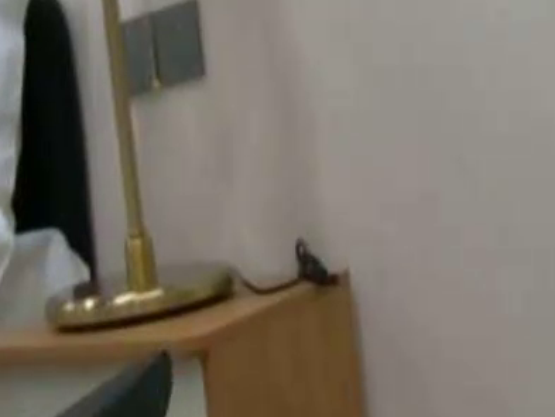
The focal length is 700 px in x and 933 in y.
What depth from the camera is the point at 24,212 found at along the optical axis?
1.191 m

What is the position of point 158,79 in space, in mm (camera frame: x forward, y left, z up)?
(1142, 178, 148)

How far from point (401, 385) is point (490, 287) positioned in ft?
0.552

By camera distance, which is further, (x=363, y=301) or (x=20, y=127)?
(x=20, y=127)

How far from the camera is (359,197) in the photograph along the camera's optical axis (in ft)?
3.163

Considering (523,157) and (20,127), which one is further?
(20,127)

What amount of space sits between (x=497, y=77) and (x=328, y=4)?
0.828 ft

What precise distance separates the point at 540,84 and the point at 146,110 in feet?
2.046

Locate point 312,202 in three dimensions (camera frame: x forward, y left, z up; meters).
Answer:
(1.006, -0.054, 0.006)

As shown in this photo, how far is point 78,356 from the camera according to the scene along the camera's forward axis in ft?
2.565

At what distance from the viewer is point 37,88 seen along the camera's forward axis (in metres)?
1.197

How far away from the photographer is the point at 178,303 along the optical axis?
83.3 cm

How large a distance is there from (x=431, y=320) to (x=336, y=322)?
12.8 centimetres

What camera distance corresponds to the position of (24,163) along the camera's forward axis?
1195mm

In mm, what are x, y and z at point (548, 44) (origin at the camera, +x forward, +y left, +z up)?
(811, -327, 150)

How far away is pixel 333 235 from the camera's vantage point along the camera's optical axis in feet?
3.246

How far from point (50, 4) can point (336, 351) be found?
0.653 meters

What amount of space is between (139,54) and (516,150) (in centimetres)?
61.3

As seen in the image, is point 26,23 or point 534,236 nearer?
point 534,236

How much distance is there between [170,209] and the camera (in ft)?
3.771

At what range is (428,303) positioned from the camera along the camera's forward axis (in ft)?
3.009
